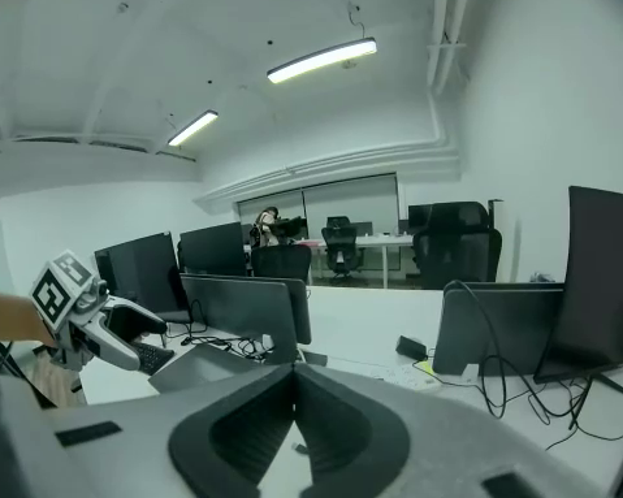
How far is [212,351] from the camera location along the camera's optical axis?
59.6cm

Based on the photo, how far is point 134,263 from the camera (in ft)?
2.126

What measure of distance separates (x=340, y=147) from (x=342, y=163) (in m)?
0.293

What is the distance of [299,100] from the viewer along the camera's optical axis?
3175 millimetres

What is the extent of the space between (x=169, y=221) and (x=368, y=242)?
165.88 inches

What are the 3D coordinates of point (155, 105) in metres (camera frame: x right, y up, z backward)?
(-2.490, 2.470, -2.318)

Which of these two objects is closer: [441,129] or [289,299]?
[289,299]

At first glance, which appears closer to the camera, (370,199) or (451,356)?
(451,356)

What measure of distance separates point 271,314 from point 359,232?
118.60 inches

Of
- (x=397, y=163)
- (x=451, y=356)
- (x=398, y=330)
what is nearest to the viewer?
(x=451, y=356)

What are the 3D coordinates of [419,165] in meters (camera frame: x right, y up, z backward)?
(1.760, 1.366, -2.951)

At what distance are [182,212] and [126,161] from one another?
1.729 metres

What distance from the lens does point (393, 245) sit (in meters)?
2.711

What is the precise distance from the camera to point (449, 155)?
8.879 feet

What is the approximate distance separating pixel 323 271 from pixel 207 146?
4.121 meters

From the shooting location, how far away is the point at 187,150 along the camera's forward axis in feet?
13.755

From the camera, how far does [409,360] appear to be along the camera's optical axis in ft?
1.678

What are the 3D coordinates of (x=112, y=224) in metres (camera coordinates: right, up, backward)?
(-3.804, 0.583, -2.725)

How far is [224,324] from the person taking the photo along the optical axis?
74.1 cm

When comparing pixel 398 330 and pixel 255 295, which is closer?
pixel 255 295

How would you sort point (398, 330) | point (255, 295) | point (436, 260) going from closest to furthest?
point (255, 295) → point (398, 330) → point (436, 260)

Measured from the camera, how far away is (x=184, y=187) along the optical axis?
13.894ft

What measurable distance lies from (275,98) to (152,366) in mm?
3931
